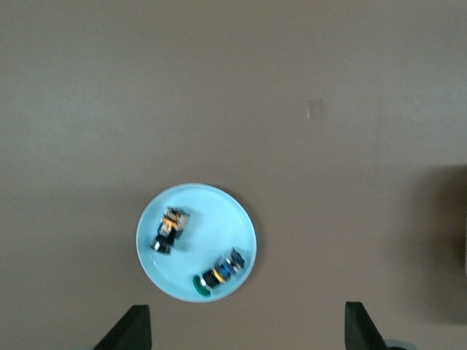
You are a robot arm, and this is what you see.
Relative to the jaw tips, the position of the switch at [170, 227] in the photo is higher.
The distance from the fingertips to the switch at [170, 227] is 36.4 cm.
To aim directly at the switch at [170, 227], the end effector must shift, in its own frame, down.
